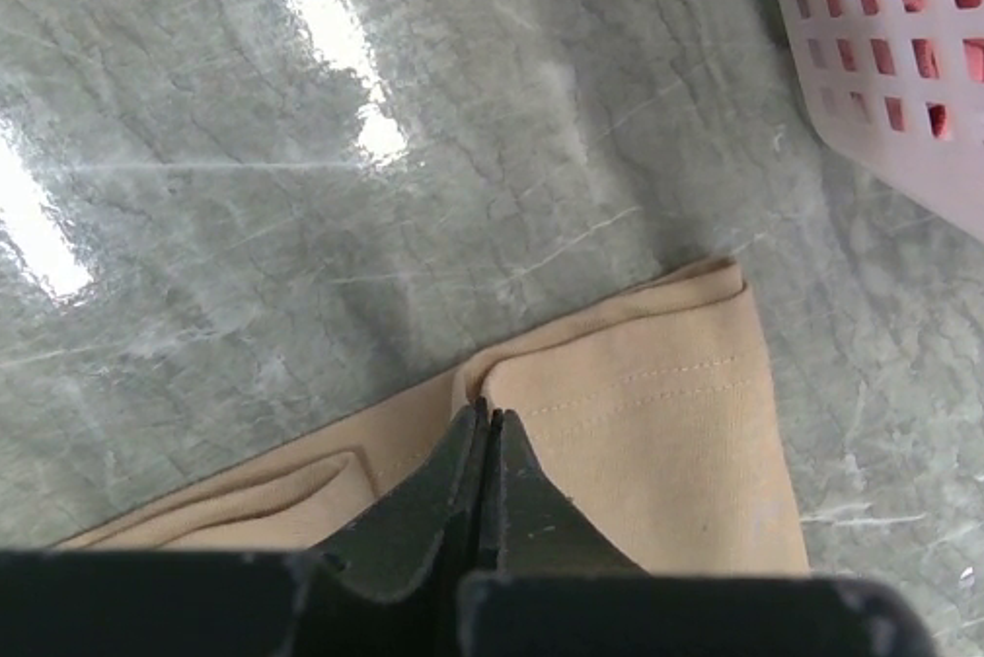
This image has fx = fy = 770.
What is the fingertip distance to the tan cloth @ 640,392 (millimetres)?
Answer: 47 millimetres
